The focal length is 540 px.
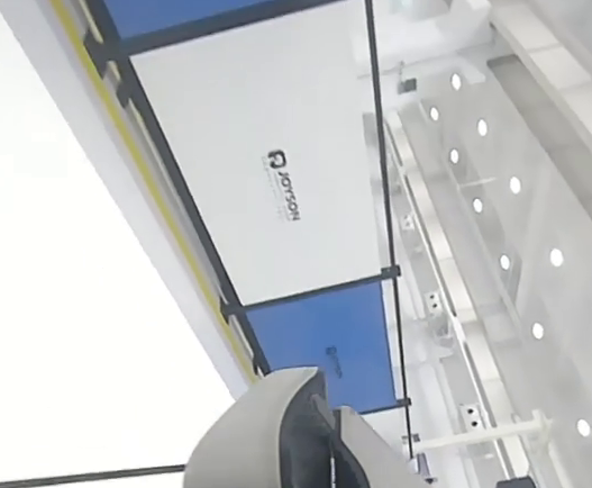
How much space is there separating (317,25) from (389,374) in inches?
74.35

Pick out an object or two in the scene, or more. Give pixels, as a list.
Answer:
- zip tie (67, 479)

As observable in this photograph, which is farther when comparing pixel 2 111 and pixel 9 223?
pixel 2 111

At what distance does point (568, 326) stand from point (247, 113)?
3919 millimetres

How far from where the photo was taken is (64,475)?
0.943 feet

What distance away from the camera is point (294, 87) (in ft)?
7.273

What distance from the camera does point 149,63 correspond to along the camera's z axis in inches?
85.89

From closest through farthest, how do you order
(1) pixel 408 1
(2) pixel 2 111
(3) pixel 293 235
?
(2) pixel 2 111
(3) pixel 293 235
(1) pixel 408 1

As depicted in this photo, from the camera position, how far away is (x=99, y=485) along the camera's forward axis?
32.0 centimetres

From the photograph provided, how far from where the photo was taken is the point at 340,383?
3.131 m

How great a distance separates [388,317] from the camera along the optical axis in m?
3.068

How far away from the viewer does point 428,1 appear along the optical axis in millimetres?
7470

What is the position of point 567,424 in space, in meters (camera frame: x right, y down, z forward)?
(2.651, 1.677, 4.535)

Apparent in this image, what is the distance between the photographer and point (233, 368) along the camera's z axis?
108.44 inches

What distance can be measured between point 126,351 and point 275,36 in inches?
74.15

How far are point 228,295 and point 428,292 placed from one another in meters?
3.822

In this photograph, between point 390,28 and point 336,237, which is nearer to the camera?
point 336,237

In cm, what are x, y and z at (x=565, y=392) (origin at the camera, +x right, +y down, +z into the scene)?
(268.3, 141.1, 472.2)
